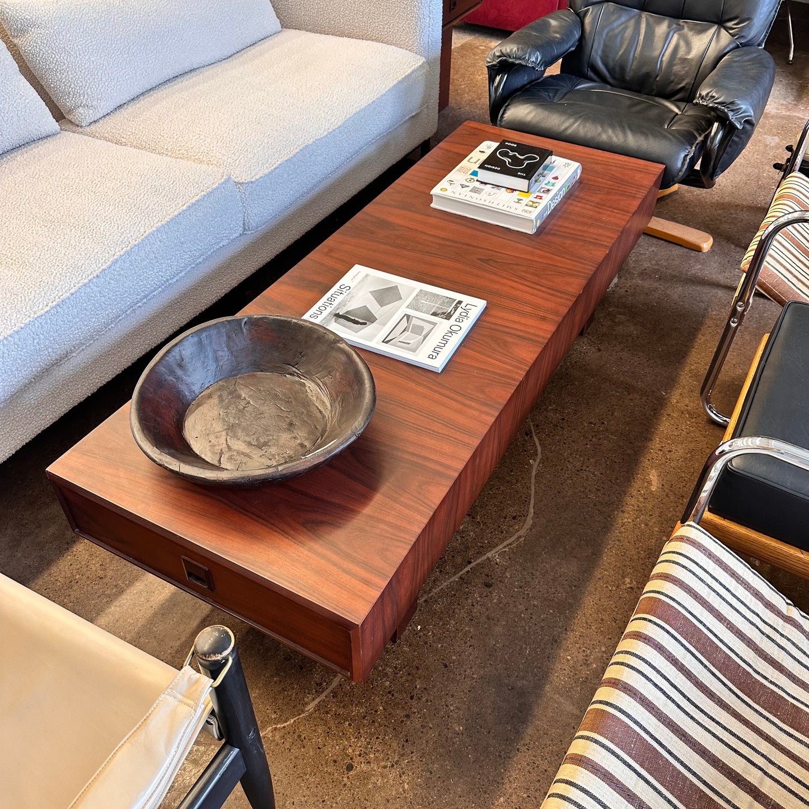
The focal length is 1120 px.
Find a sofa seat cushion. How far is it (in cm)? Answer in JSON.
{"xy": [276, 114], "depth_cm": 247.4}
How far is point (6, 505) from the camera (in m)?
2.122
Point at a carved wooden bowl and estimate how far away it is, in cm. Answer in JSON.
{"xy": [251, 400], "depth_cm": 179.7}
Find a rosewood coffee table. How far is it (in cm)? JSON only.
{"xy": [416, 429], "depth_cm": 178.1}
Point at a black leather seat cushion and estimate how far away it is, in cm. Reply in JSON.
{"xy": [612, 121], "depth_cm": 256.4}
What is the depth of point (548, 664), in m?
1.894
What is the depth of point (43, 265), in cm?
202.4
